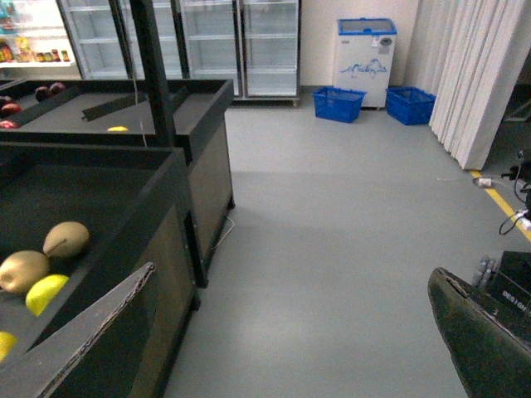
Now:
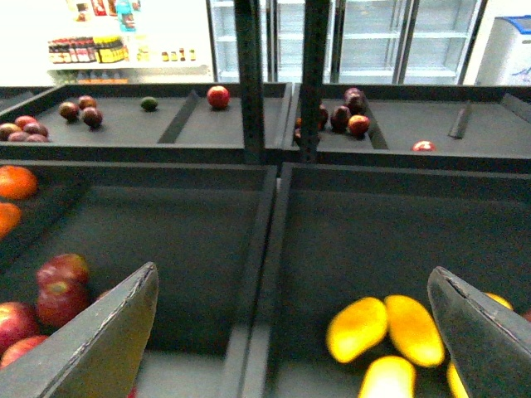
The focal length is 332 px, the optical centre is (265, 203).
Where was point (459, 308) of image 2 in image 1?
on the gripper
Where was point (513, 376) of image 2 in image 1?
on the gripper
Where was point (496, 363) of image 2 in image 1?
on the gripper
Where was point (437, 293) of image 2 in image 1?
on the gripper
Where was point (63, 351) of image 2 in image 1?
on the gripper
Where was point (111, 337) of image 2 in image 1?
on the gripper
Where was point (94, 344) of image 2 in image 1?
on the gripper
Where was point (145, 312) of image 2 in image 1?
on the gripper
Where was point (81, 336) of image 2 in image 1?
on the gripper
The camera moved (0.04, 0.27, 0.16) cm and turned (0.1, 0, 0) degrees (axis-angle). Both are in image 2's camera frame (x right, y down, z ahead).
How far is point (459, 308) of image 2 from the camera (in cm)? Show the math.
Match in image 1: it moves with the camera, so can't triangulate
Estimated depth ≈ 8.6 cm
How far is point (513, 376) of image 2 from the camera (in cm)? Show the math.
Match in image 1: it moves with the camera, so can't triangulate
Estimated depth ≈ 7.0 cm
